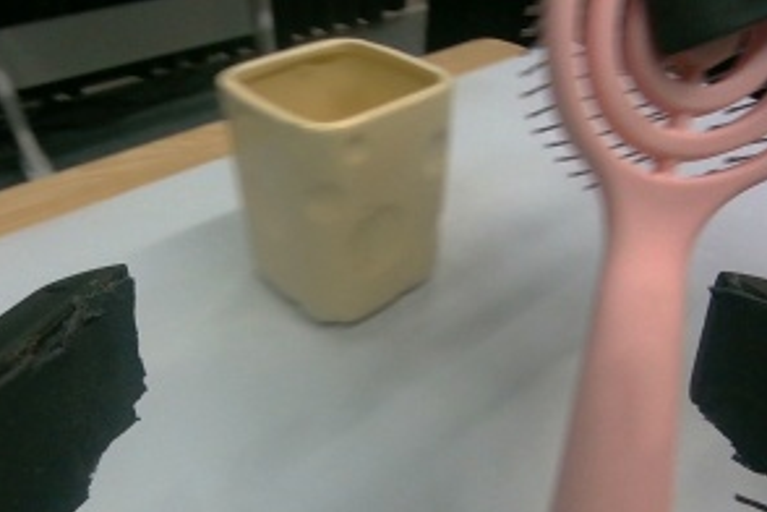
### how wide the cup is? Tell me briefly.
Something like 9.7 centimeters.

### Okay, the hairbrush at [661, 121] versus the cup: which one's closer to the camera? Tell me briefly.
Pretty sure it's the hairbrush.

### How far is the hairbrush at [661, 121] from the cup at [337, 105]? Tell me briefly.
Roughly 19.3 centimeters in a straight line.

